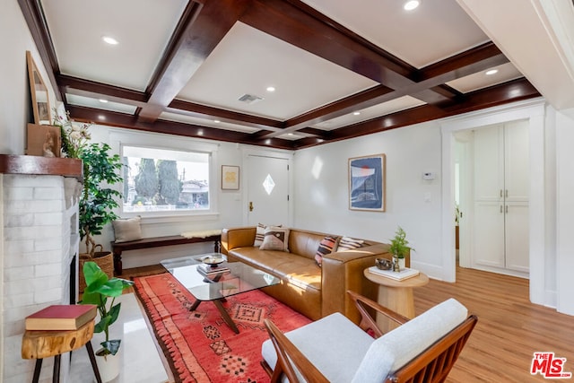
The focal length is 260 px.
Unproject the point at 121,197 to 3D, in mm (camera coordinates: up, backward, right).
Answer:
(-99, -4121, -2618)

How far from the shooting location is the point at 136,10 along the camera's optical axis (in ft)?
5.75

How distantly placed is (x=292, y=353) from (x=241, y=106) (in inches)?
129

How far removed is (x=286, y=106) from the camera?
3.71 meters

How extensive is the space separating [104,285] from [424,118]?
13.6ft

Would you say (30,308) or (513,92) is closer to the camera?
(30,308)

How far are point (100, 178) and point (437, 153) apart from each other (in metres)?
4.57

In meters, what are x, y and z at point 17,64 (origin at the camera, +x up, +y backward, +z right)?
(0.72, -1.47, -1.52)

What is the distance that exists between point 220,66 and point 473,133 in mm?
4266

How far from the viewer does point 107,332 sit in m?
1.65

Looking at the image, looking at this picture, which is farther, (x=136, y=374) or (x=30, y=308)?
(x=136, y=374)

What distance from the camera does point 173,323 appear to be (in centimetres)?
243

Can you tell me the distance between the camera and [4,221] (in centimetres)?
120

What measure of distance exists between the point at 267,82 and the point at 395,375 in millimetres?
2830

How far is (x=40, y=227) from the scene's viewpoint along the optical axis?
129 centimetres

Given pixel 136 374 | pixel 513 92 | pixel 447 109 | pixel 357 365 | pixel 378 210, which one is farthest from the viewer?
pixel 378 210

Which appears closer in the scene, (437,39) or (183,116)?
(437,39)

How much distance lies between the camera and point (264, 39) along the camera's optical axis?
2.10 meters

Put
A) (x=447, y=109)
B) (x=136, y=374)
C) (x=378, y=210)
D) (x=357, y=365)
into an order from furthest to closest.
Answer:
(x=378, y=210) > (x=447, y=109) > (x=136, y=374) > (x=357, y=365)

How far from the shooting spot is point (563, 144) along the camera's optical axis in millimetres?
2662

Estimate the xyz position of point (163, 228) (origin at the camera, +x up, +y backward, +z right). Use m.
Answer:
(-0.64, -4.54, -2.15)

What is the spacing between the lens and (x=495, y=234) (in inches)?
165

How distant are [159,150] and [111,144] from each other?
0.69 meters
